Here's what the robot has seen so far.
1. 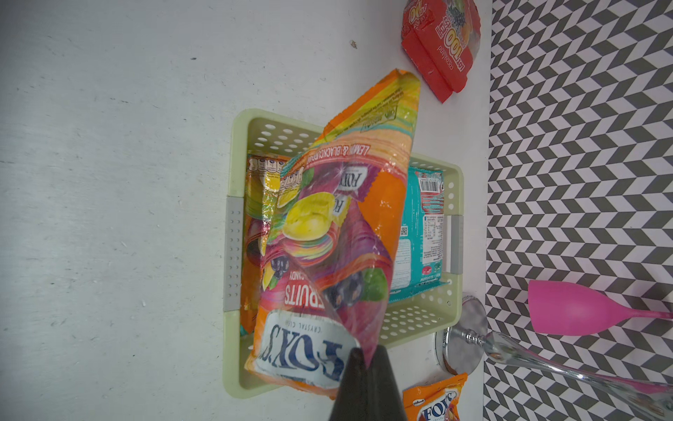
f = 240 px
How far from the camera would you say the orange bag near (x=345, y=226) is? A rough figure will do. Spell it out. Ten centimetres.
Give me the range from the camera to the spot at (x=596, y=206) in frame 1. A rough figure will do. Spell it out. Thirty-nine centimetres.
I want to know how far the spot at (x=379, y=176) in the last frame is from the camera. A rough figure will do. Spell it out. Ten centimetres.
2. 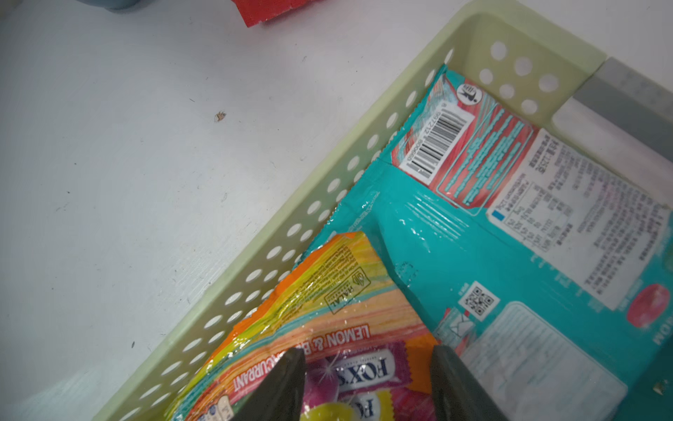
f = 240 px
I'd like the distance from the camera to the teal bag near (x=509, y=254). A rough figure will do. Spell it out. Eleven centimetres.
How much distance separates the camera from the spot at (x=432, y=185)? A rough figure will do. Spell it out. Twelve centimetres.
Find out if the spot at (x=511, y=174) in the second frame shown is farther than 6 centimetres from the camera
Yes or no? Yes.
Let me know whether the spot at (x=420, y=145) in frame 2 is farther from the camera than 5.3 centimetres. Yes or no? Yes.
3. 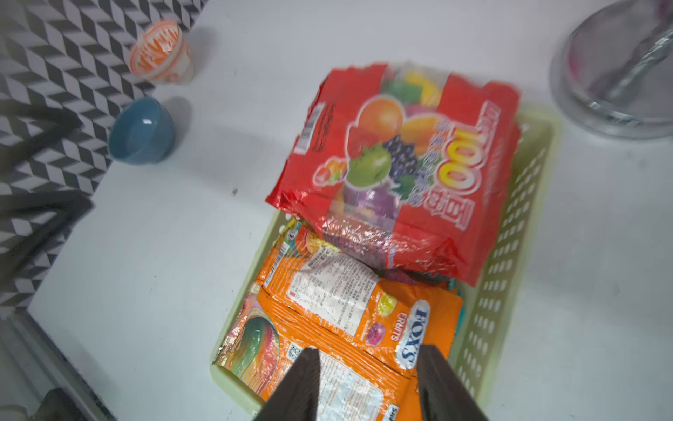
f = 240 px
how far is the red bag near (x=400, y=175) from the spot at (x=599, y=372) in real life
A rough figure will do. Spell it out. Twenty-three centimetres.
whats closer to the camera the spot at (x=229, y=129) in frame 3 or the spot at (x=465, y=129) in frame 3 The spot at (x=465, y=129) in frame 3.
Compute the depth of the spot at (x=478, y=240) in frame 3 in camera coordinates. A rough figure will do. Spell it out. Sixteen centimetres.
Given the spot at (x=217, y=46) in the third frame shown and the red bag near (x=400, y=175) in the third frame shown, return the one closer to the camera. The red bag near (x=400, y=175) in the third frame shown.
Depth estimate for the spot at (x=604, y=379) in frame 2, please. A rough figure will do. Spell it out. Ten centimetres.
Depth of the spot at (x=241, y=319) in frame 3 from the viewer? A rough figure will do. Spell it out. Twenty-two centimetres.
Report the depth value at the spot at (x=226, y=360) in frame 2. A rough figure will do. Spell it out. Eleven centimetres.
